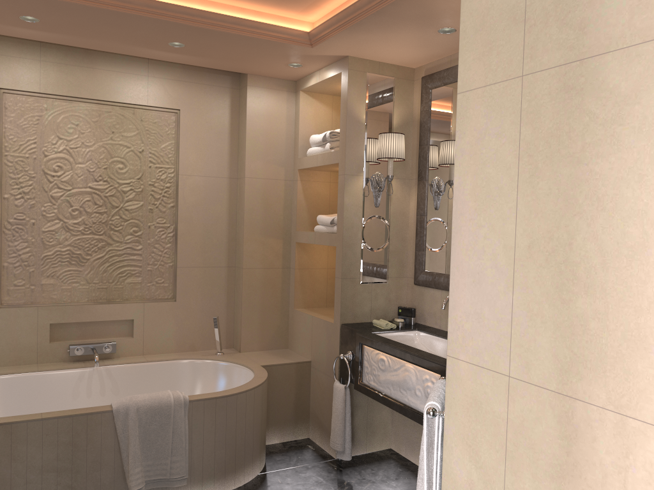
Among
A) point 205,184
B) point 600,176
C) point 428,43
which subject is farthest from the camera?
point 205,184

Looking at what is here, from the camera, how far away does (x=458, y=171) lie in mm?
1351

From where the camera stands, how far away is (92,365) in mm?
3559

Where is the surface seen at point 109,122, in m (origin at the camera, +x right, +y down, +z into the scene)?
(-1.42, -0.80, 3.70)

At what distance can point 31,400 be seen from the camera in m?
3.35

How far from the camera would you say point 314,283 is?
4180 millimetres

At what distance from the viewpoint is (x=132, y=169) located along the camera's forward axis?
3.78m

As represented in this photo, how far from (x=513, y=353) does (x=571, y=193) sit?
0.36 meters

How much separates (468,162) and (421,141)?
2277 mm

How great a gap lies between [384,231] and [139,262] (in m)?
1.66

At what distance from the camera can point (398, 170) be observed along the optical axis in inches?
144

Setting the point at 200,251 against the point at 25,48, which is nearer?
the point at 25,48

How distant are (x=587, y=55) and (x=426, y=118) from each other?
2.50m

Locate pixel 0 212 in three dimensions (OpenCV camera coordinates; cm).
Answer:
(-197, -20, 343)

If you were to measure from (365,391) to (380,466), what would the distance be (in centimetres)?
63

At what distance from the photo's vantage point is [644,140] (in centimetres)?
95

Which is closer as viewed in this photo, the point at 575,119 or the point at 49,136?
the point at 575,119

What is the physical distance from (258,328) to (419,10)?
2396mm

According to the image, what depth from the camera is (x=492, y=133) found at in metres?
1.26

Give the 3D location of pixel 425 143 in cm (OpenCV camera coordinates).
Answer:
(61, -63, 352)

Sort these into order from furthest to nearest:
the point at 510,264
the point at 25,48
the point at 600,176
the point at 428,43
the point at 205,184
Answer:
the point at 205,184 > the point at 25,48 > the point at 428,43 > the point at 510,264 > the point at 600,176

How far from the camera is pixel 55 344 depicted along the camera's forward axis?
359 cm
